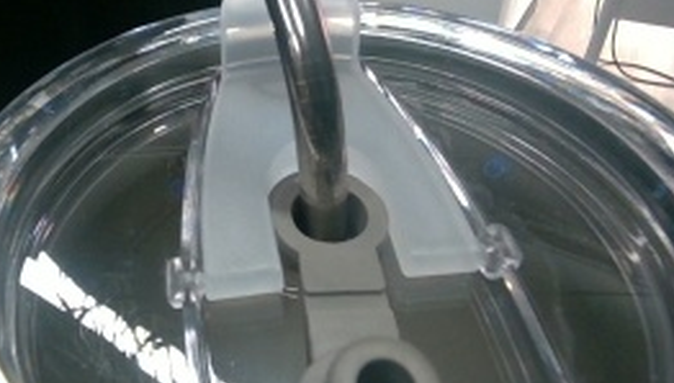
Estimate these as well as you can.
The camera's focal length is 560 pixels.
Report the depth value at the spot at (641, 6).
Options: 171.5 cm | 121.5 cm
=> 171.5 cm
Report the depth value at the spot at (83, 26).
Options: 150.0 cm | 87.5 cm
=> 150.0 cm
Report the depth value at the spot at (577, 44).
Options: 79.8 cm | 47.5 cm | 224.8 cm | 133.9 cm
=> 224.8 cm
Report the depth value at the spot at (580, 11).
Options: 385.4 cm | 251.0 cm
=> 251.0 cm
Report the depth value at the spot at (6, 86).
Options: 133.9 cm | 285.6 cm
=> 133.9 cm
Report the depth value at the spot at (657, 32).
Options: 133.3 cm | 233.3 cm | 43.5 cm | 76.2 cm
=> 233.3 cm
